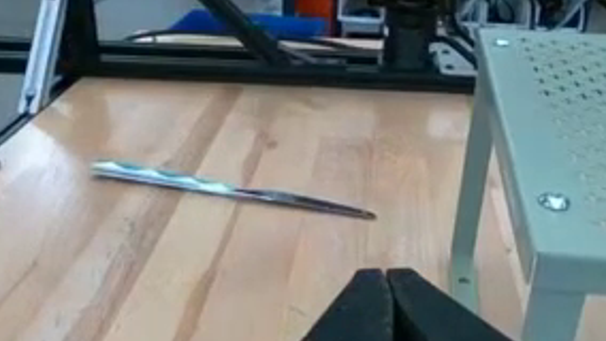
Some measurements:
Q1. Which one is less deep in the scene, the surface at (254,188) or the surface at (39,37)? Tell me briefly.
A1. Pretty sure it's the surface at (254,188).

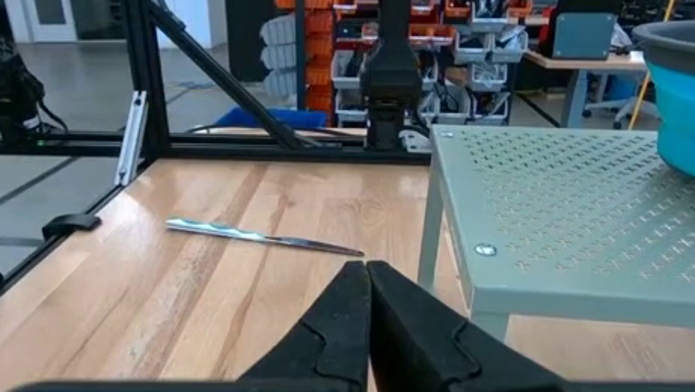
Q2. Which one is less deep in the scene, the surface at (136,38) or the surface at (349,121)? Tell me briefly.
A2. Pretty sure it's the surface at (136,38).

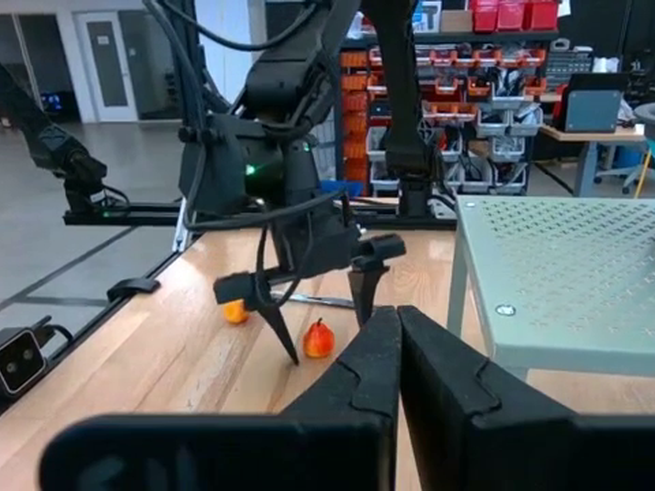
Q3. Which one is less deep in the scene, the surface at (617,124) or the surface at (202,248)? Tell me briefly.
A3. Pretty sure it's the surface at (202,248).

